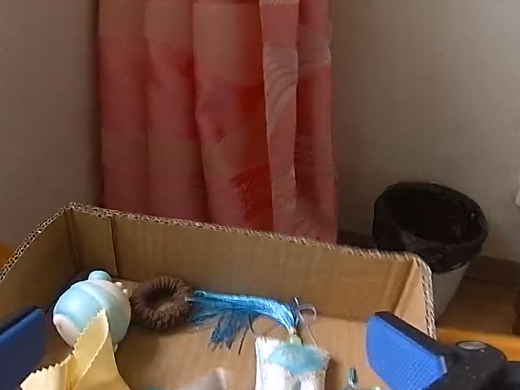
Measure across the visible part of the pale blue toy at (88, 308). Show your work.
Actual size ≈ 4.9 cm
Opposite edges: (51, 309), (130, 307)
Apparent size = √((130 - 51)² + (309 - 307)²) = 79 px
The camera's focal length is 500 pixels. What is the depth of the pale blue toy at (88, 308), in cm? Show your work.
Distance from the camera = focal length × actual size / apparent size = 500 × 4.9 / 79 = 31.0 cm
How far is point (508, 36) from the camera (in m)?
0.865
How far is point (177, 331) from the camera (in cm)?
32.7
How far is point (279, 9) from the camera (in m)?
0.648
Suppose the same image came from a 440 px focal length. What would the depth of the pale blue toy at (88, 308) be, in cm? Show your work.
Distance from the camera = focal length × actual size / apparent size = 440 × 4.9 / 79 = 27.3 cm
